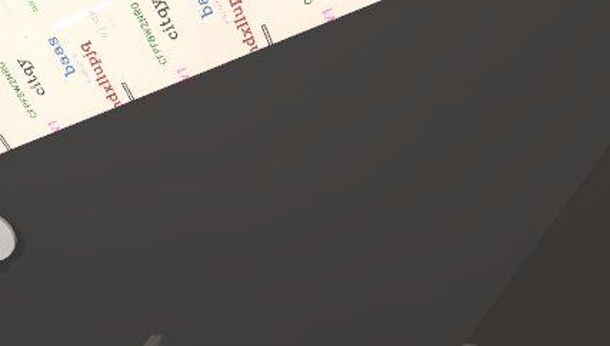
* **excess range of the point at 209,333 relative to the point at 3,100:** 5.4 centimetres
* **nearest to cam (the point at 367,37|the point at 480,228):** the point at 367,37
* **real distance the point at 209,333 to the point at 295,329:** 4.0 centimetres
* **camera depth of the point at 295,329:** 25.6 centimetres
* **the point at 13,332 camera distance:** 25.4 centimetres
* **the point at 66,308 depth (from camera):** 24.8 centimetres
